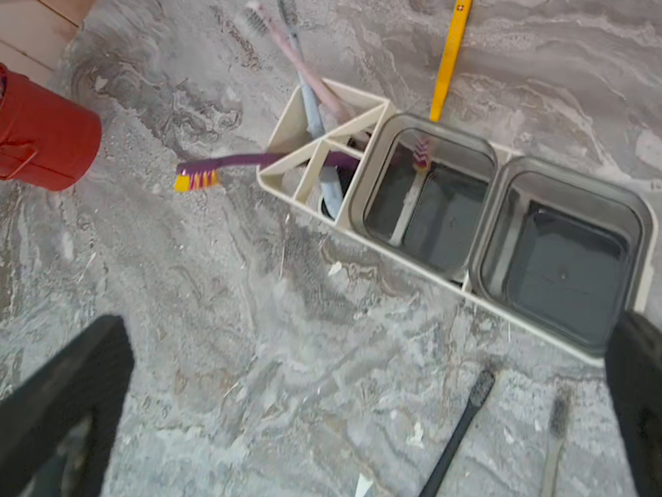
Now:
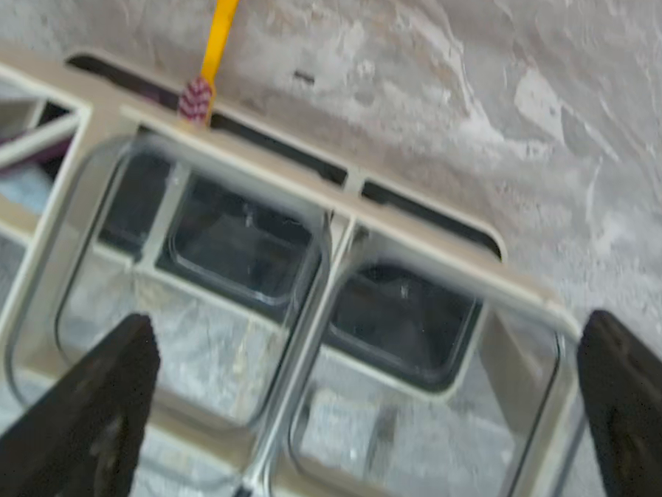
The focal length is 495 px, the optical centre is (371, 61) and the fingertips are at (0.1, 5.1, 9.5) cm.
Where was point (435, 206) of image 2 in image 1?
[580, 210]
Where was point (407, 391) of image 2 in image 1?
[577, 365]
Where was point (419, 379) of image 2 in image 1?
[582, 344]
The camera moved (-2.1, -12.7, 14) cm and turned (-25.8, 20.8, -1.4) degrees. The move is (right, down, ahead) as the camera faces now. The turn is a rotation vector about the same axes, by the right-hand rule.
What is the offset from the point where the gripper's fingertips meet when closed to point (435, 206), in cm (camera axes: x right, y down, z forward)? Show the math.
Match in image 1: (580, 210)
Lens distortion: small
Corrected for the turn = (580, 210) rotated by (25.8, -20.8, 1.4) degrees = (383, -20)
Parallax in y = -20 - 206 = -226 px
Pixels from centre = -20 - 61 = -81 px
Depth = (focal length × move down - pixels from centre × move ahead) / parallax = (495 × (-12.7) - (-81) × 14) / (-226) = (-6286.5 - (-1134)) / (-226) = -5152.5 / (-226) = 22.8 cm
Right of the camera ≈ 2.9 cm
Down from the camera ≈ 6.2 cm
From the fingertips = (right, down, depth) - fingertips = (2.9, 6.2, 22.8) - (0.1, 5.1, 9.5) = (2.8, 1.1, 13.3) cm
Is that point where the fingertips would close? no
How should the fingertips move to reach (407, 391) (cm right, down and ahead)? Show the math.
Match in image 1: (577, 365)
Lens distortion: small
Corrected for the turn = (577, 365) rotated by (25.8, -20.8, 1.4) degrees = (366, 101)
Parallax in y = 101 - 391 = -290 px
Pixels from centre = 101 - 61 = 40 px
Depth = (focal length × move down - pixels from centre × move ahead) / parallax = (495 × (-12.7) - 40 × 14) / (-290) = (-6286.5 - 560) / (-290) = -6846.5 / (-290) = 23.6 cm
Right of the camera ≈ 1.7 cm
Down from the camera ≈ 14.7 cm
From the fingertips = (right, down, depth) - fingertips = (1.7, 14.7, 23.6) - (0.1, 5.1, 9.5) = (1.6, 9.6, 14.1) cm
Is that point where the fingertips would close? no
